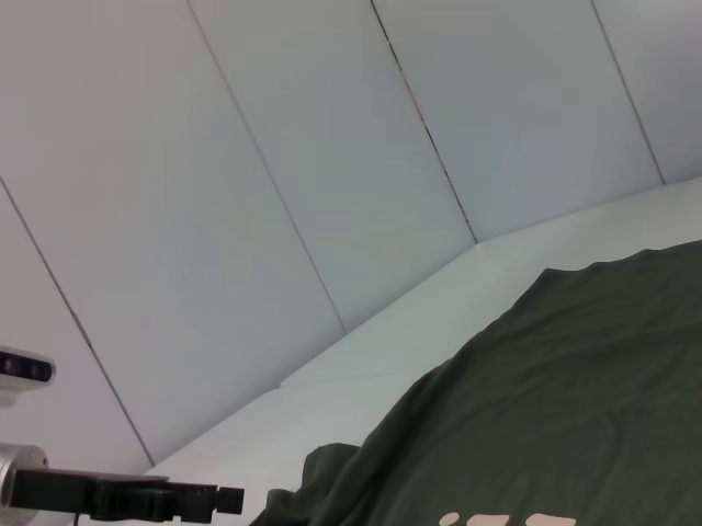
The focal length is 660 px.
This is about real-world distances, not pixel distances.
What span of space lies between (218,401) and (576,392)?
0.60 m

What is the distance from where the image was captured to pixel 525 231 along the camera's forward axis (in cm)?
123.7

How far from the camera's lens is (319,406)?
31.49 inches

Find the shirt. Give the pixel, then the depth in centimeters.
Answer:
(548,415), 49.5 centimeters

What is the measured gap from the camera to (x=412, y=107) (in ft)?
4.35

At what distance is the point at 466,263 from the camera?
1211mm

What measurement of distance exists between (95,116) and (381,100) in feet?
1.77

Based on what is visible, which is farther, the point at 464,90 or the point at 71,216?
the point at 464,90

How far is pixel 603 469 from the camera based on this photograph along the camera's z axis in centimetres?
39.8

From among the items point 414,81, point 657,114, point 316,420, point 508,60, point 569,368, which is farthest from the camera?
point 414,81

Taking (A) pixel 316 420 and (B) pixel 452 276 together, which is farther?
(B) pixel 452 276

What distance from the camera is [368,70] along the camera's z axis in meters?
1.28

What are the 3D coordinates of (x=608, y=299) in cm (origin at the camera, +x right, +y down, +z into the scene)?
(25.4, 3.4, 67.8)

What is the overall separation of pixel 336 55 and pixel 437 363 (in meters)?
0.71

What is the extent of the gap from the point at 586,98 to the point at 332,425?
2.339 ft

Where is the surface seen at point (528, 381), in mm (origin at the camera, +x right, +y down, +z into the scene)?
(146, 99, 571)

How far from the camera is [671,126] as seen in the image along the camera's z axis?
1.02 m

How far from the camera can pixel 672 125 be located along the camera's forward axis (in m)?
1.02
